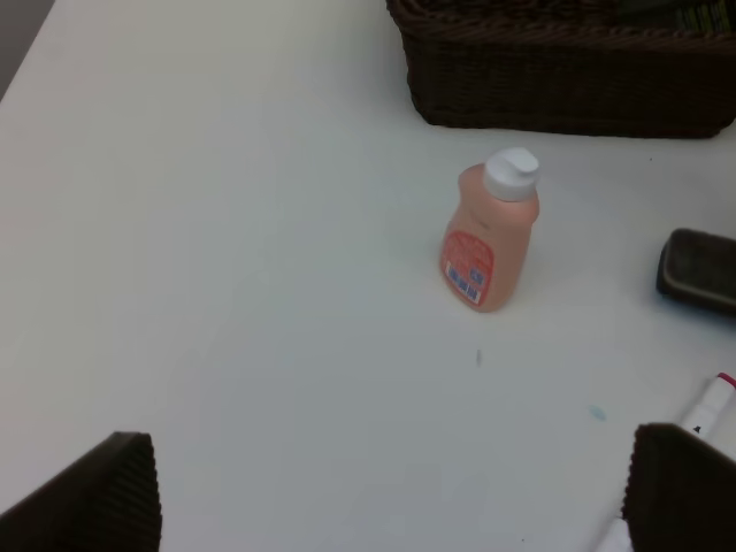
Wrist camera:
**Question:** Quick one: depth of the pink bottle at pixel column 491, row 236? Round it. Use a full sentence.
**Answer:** Relative to the camera, the pink bottle at pixel column 491, row 236 sits at a depth of 38 cm.

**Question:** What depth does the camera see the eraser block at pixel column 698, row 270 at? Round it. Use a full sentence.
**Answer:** The eraser block at pixel column 698, row 270 is at a depth of 45 cm.

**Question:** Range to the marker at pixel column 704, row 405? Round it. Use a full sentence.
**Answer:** Along the camera's viewing axis, the marker at pixel column 704, row 405 is 40 cm out.

